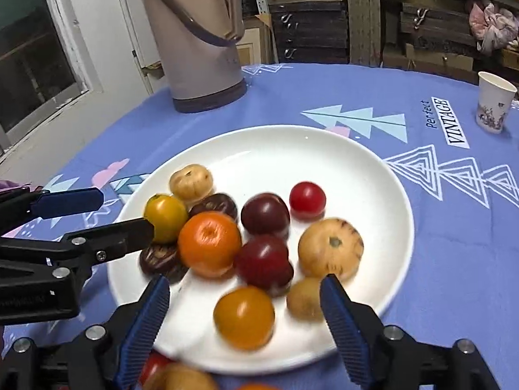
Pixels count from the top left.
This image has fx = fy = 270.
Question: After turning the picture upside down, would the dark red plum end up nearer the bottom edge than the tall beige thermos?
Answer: No

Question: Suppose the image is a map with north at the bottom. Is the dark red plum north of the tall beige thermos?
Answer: Yes

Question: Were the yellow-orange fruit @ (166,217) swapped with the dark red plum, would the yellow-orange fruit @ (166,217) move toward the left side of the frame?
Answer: No

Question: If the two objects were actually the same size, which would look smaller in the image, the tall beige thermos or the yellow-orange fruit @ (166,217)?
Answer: The tall beige thermos

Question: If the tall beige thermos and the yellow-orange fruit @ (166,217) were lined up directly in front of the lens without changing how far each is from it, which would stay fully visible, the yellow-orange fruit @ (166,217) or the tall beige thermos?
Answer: The yellow-orange fruit

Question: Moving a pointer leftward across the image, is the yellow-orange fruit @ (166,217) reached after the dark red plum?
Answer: Yes

